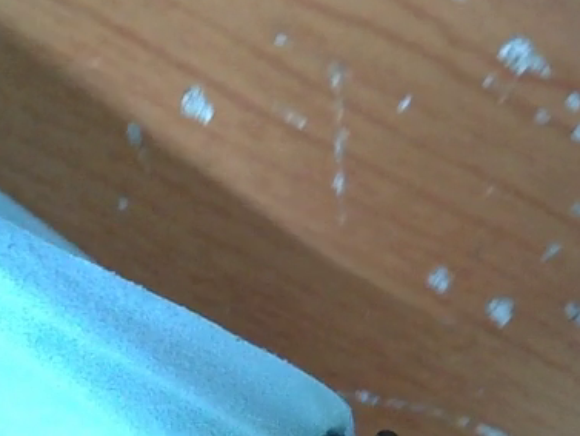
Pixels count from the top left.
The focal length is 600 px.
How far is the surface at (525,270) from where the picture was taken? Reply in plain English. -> The range from the camera to the surface at (525,270) is 102 mm.
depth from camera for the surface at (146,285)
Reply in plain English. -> From the lens, the surface at (146,285) is about 112 mm away.
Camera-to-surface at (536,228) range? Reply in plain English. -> Along the camera's viewing axis, the surface at (536,228) is 101 mm out.
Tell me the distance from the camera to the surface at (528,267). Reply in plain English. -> Relative to the camera, the surface at (528,267) sits at a depth of 102 mm.
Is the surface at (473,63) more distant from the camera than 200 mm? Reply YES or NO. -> NO
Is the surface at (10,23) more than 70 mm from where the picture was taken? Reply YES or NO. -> YES
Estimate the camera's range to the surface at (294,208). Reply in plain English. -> The distance between the lens and the surface at (294,208) is 107 mm.
